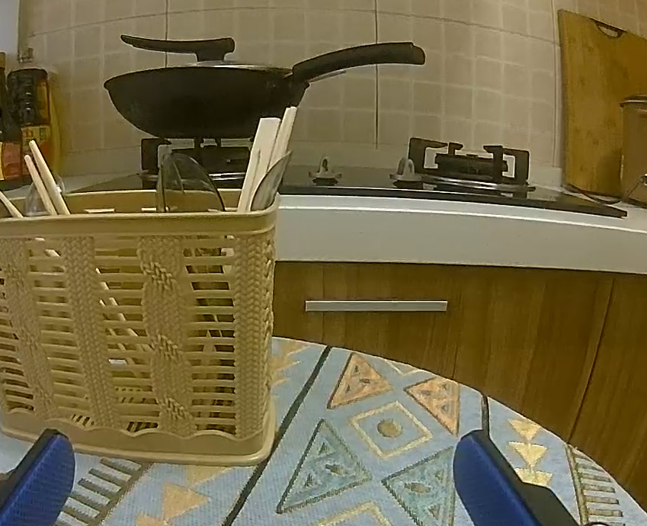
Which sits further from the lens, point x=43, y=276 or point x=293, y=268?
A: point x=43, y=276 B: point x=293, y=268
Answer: B
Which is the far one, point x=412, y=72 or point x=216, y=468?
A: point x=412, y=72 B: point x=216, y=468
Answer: A
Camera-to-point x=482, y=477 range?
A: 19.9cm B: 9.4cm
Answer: B
